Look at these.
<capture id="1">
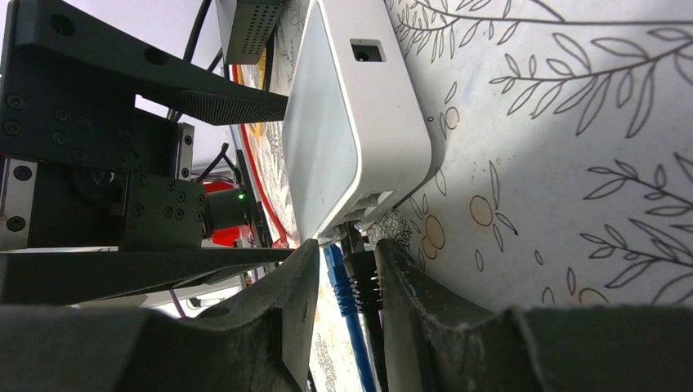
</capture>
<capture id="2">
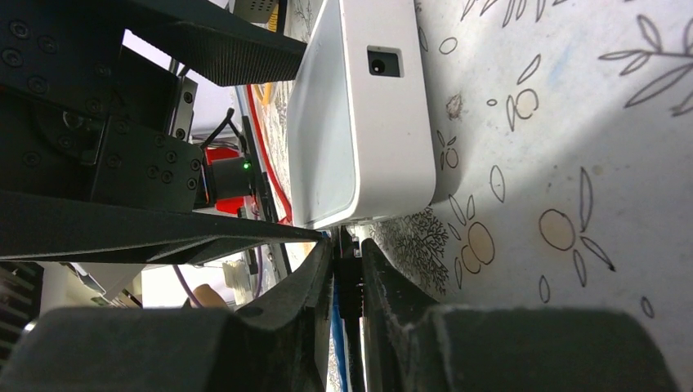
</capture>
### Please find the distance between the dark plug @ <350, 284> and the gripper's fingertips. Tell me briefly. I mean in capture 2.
Roughly 0.9 inches.

